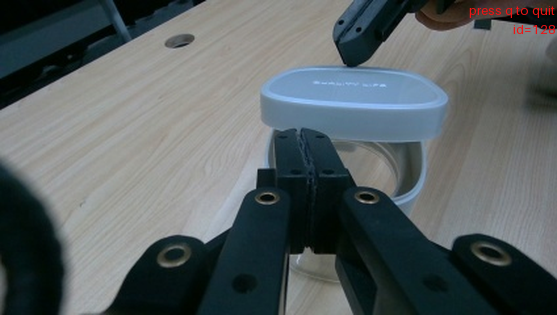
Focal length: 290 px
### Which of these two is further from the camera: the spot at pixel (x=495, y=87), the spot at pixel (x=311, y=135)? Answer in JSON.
{"estimate": "spot at pixel (x=495, y=87)"}

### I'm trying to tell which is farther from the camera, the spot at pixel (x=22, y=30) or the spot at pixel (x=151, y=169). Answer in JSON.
{"estimate": "spot at pixel (x=22, y=30)"}

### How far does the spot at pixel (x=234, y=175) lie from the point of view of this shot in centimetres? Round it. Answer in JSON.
{"estimate_cm": 27}

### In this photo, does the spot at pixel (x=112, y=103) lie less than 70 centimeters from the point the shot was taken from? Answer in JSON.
{"estimate": true}

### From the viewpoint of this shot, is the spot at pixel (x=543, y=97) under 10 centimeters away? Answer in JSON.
{"estimate": false}

